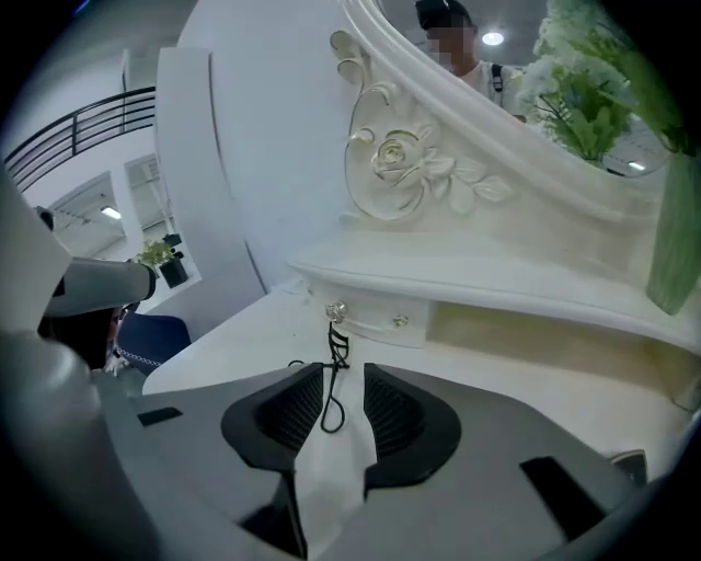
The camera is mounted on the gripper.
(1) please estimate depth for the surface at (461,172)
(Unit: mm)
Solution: 144 millimeters
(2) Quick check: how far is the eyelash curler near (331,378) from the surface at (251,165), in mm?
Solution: 616 millimeters
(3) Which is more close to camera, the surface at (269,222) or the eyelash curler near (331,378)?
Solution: the eyelash curler near (331,378)
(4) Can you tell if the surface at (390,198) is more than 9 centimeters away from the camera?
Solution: yes
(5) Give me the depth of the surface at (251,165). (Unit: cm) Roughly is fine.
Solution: 42 centimeters
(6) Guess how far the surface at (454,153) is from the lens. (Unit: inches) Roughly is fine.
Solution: 5 inches
